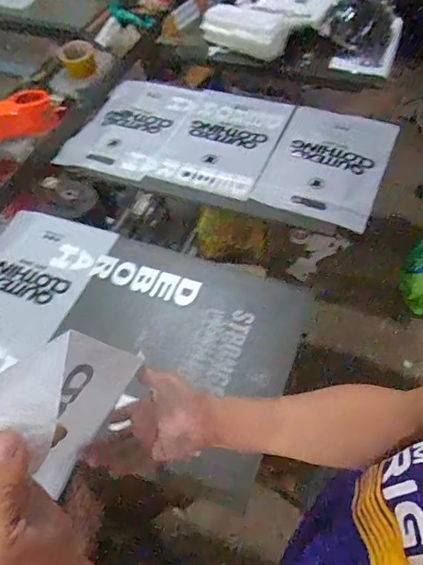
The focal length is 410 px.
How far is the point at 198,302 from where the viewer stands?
0.76 meters

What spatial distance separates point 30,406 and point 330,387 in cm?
34.4

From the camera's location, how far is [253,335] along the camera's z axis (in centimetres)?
71.1

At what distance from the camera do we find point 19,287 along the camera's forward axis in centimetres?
79.0

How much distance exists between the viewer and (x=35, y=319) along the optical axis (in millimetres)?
745

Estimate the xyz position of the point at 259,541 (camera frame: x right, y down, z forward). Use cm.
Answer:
(5.2, 28.3, 42.7)

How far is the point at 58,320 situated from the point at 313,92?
1073mm

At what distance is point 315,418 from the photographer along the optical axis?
468 mm

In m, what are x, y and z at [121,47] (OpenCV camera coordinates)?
(-0.280, -0.723, 1.364)

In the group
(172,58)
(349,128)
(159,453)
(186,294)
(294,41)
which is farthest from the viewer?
(172,58)

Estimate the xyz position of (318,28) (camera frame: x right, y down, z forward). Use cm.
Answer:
(30.7, -71.8, 124.7)

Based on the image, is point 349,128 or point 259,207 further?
point 349,128

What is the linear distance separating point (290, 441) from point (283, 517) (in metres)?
0.08

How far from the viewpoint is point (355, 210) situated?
2.823 feet

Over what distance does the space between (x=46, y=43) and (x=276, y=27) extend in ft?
2.56

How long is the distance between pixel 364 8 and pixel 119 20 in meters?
0.70

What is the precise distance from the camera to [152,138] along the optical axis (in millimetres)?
1040

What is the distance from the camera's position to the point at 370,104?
129.7cm

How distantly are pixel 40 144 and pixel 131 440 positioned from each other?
0.80 m

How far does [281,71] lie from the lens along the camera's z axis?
4.142 ft

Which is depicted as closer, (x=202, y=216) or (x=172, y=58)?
(x=202, y=216)

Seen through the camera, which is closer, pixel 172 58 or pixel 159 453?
pixel 159 453

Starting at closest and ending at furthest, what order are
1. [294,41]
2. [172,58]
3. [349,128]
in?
[349,128], [294,41], [172,58]
